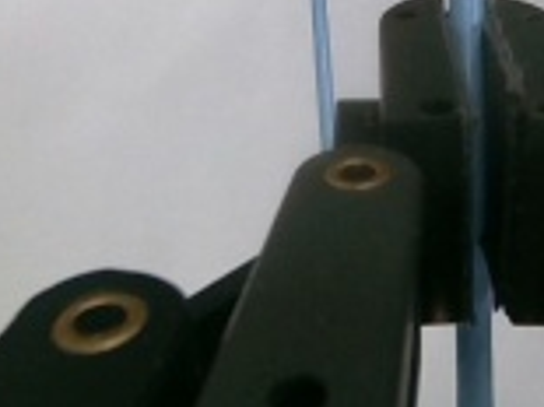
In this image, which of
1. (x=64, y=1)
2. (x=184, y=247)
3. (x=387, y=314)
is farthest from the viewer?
(x=64, y=1)

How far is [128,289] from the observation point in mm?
71

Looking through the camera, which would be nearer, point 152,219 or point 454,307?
point 454,307

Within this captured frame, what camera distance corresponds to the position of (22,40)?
1.117 ft

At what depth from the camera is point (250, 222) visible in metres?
0.323

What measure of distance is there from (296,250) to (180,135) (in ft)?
0.880

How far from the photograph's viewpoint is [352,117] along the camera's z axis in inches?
4.03

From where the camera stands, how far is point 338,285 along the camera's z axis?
0.065 metres

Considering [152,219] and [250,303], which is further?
[152,219]

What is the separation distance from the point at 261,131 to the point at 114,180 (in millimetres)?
64

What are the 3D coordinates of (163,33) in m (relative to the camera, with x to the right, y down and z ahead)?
(-0.047, -0.076, 0.350)

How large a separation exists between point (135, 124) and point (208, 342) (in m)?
0.267

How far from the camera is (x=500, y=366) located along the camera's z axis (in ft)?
1.028

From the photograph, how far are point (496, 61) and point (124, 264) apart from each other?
0.232m

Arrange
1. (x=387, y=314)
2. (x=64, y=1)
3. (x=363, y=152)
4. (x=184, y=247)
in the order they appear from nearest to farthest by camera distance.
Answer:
(x=387, y=314) < (x=363, y=152) < (x=184, y=247) < (x=64, y=1)

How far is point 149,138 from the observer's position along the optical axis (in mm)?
331

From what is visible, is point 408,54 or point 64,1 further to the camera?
point 64,1

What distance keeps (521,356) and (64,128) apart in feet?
0.692

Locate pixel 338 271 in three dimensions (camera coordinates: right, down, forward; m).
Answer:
(0.006, 0.006, 0.067)

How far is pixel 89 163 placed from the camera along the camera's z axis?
32.4 centimetres

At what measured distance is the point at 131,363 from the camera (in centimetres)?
6.3

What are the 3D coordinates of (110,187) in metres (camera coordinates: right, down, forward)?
(-0.062, -0.007, 0.321)

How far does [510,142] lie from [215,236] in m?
0.240
